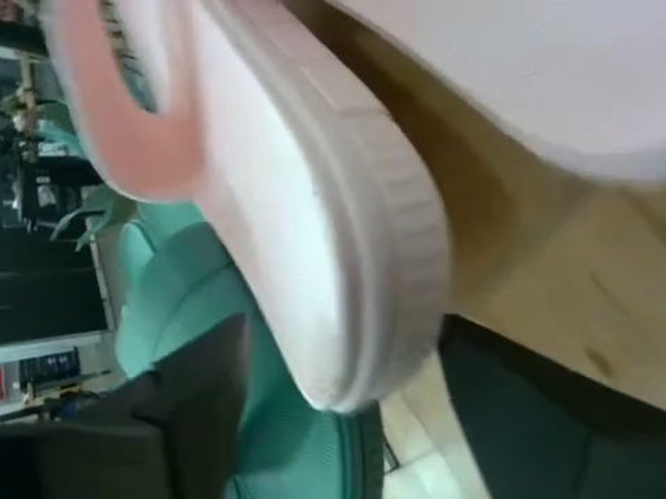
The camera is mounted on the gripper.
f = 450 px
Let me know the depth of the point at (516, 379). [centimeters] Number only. 7.5
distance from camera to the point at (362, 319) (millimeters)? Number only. 89
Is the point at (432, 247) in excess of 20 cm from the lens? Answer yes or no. No.
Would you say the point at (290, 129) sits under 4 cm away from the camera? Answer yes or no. No.
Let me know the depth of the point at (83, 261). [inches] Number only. 174.3
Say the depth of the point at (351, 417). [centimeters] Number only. 14.6
